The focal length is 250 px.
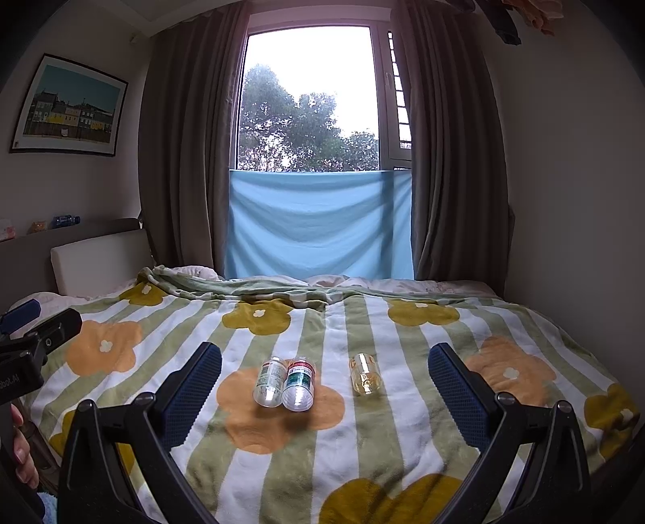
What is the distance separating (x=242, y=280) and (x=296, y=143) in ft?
2.772

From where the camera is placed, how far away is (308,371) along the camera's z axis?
473 mm

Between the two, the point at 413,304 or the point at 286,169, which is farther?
the point at 286,169

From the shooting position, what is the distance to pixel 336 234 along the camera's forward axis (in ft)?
4.451

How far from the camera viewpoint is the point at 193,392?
0.271ft

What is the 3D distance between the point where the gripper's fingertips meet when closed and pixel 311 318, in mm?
677

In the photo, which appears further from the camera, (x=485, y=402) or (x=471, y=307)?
(x=471, y=307)

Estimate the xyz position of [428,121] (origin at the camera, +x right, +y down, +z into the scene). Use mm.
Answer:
(550, -794, 1032)

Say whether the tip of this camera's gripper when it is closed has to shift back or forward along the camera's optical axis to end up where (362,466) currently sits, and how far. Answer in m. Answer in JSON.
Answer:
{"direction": "forward", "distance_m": 0.158}

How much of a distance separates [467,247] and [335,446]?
3.954ft

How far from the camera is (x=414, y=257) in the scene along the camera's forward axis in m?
1.255

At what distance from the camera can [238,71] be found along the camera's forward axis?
3.392ft

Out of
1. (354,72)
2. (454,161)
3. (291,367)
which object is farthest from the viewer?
(354,72)

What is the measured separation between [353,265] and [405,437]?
3.617ft

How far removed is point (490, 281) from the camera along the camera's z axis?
1.175 m

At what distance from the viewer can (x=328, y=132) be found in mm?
1275

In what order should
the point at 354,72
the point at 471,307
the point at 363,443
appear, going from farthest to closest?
the point at 354,72 > the point at 471,307 > the point at 363,443

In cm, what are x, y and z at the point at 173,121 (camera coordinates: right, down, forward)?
(-83.9, -85.1, 100.4)

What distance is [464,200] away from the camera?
3.586 ft

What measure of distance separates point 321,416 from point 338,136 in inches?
54.15

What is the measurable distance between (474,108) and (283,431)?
1.621m

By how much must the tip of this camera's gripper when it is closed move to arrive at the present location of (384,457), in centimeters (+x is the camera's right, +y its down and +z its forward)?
(9.5, 25.2, 17.1)

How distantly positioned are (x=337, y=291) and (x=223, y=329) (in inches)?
17.26

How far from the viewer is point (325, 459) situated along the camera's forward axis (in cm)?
30.7

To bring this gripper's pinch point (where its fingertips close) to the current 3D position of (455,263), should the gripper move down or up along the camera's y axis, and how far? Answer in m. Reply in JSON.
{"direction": "up", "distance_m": 0.086}

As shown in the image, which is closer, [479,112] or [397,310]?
[397,310]

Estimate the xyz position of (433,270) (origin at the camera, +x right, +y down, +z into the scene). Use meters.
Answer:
(0.572, -0.015, 1.192)
